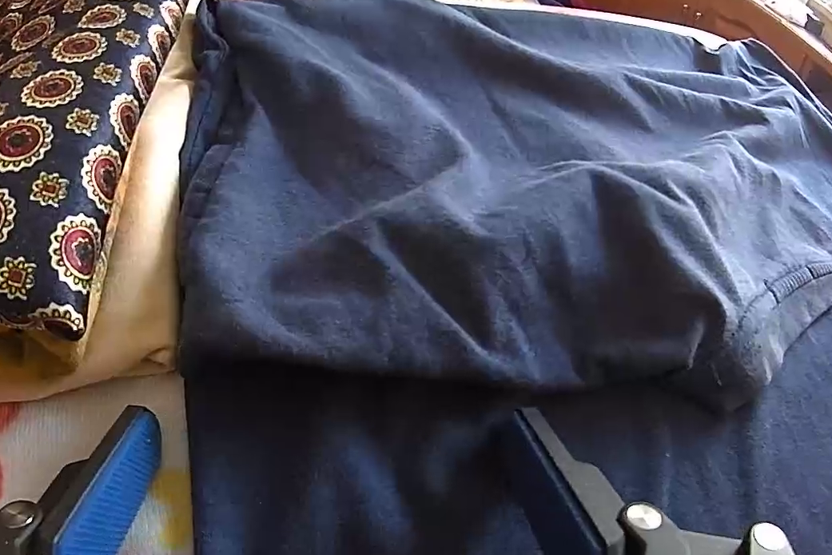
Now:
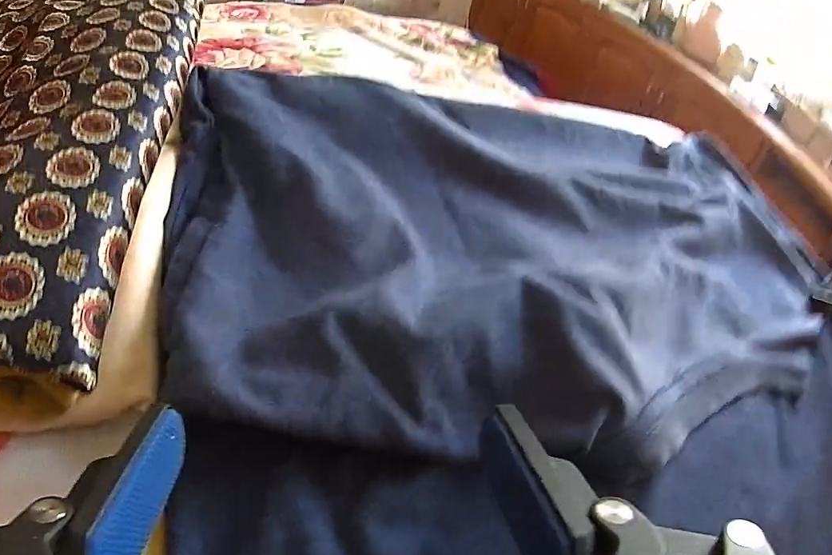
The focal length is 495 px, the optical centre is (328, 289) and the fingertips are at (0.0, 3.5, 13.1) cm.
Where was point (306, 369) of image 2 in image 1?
[347, 290]
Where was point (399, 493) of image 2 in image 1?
[466, 433]
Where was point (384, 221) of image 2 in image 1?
[426, 125]
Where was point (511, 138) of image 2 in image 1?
[554, 43]
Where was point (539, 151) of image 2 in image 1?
[586, 54]
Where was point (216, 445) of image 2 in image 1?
[243, 388]
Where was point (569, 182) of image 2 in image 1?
[623, 80]
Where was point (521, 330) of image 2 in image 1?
[599, 229]
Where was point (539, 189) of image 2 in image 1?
[592, 88]
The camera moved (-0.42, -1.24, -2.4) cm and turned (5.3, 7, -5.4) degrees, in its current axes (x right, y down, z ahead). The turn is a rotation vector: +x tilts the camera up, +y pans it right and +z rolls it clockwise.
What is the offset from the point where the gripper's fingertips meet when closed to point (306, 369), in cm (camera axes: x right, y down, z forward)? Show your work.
Same point in image 1: (347, 290)
Lens distortion: small
Without the rotation = (347, 290) rotated by (-5.3, -7, 5.4) degrees = (284, 335)
Parallax in y = 335 - 369 = -34 px
Pixels from centre = 335 - 289 = 46 px
Depth = (focal length * move down - pixels from centre * move ahead) / parallax = (495 * (-1.24) - 46 * (-2.4)) / (-34) = (-613.8 - (-110.4)) / (-34) = -503.4 / (-34) = 14.8 cm
Right of the camera = (x - centre x) * depth / focal length = (306 - 328) * 14.8 / 495 = -0.7 cm
Down from the camera = (y - centre y) * depth / focal length = (369 - 289) * 14.8 / 495 = 2.4 cm
Offset = (right, down, depth) - fingertips = (-0.7, 2.4, 14.8) - (0.0, 3.5, 13.1) = (-0.7, -1.1, 1.7) cm
Between the fingers? no
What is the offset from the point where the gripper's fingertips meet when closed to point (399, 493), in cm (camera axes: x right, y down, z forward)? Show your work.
Same point in image 1: (466, 433)
Lens distortion: small
Without the rotation = (466, 433) rotated by (-5.3, -7, 5.4) degrees = (390, 490)
Parallax in x = 390 - 399 = -9 px, too small to triangulate
Depth by eye ≈ 13.6 cm
Right of the camera ≈ 2.1 cm
Down from the camera ≈ 6.0 cm
Offset = (right, down, depth) - fingertips = (2.1, 6.0, 13.6) - (0.0, 3.5, 13.1) = (2.1, 2.5, 0.5) cm
Between the fingers? no
